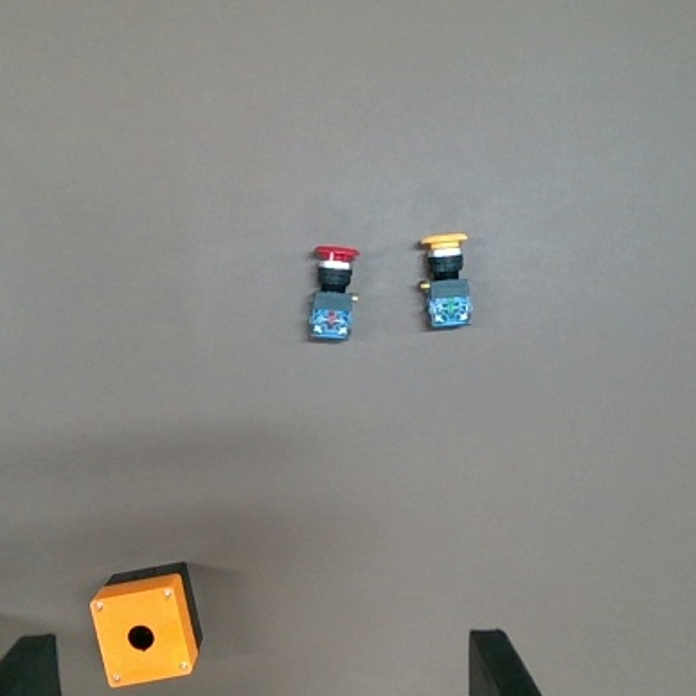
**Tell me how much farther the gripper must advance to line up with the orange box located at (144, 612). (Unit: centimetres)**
approx. 39.2 centimetres

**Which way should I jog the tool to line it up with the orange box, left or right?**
left

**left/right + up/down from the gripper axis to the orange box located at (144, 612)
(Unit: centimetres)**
left 12.1 centimetres; down 16.9 centimetres

